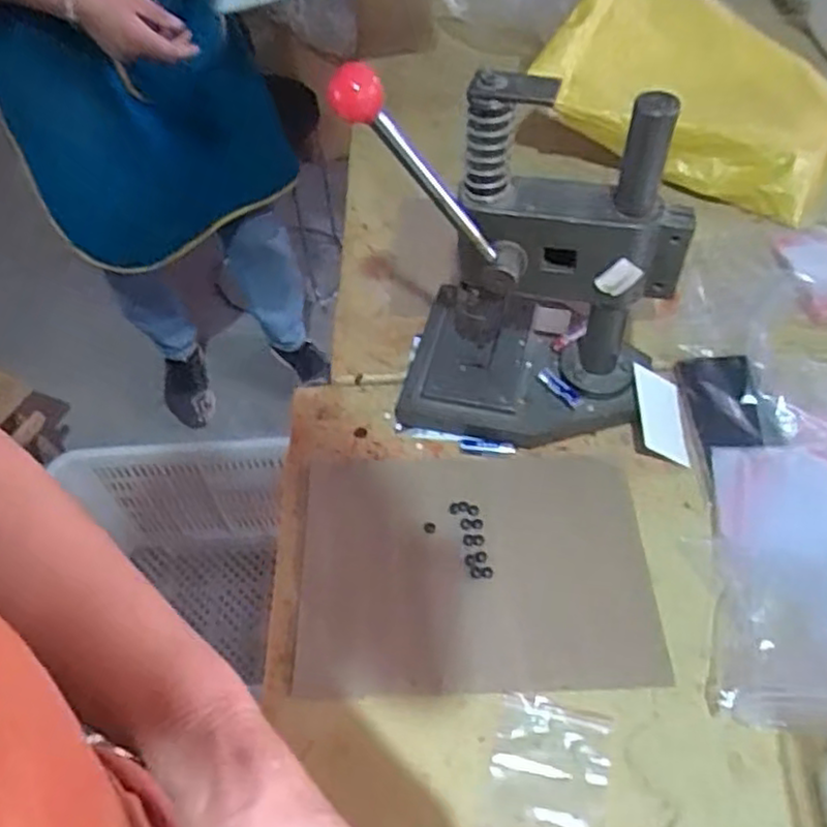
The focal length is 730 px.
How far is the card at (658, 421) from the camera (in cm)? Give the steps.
Edges: (634, 363), (689, 467)
Actual size ≈ 10.6 cm
Size in the image = √((689 - 634)² + (467 - 363)²) = 118 px
Distance = focal length · actual size / size in the image = 730 · 10.6 / 118 = 65.6 cm
